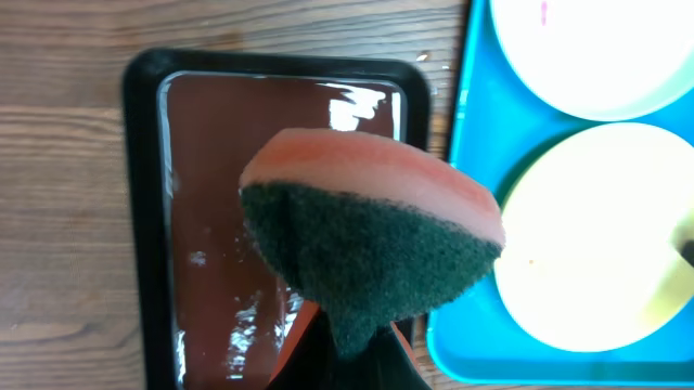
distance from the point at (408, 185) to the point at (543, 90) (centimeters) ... 25.1
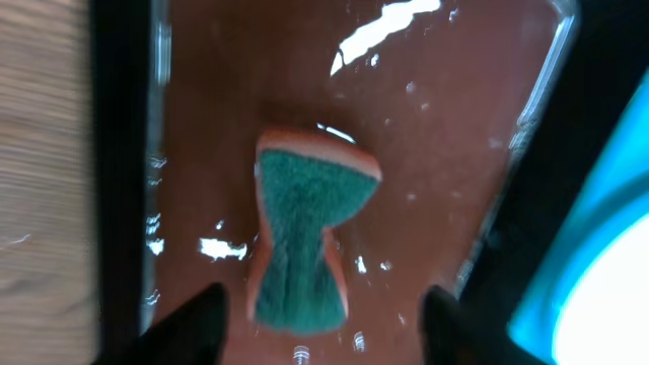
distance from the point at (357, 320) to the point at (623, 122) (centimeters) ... 16.3
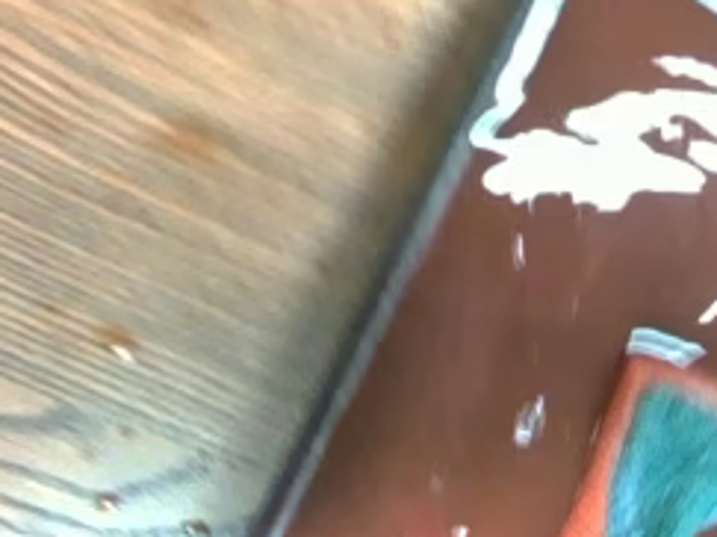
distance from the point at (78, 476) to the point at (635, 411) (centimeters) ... 15.8
